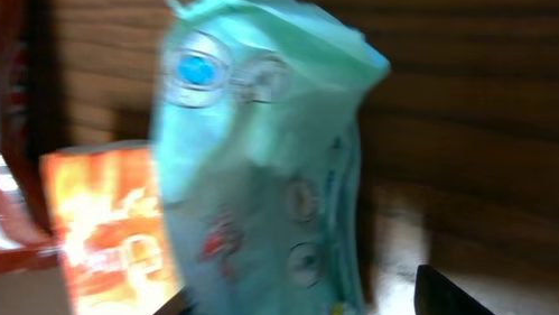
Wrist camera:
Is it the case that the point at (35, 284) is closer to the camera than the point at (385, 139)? no
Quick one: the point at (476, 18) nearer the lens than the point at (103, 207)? yes
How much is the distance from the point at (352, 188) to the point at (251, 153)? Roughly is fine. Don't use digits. three centimetres
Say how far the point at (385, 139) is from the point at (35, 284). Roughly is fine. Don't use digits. nineteen centimetres
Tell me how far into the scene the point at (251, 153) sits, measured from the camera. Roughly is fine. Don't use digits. eight centimetres
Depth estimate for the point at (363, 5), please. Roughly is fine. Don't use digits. nine centimetres
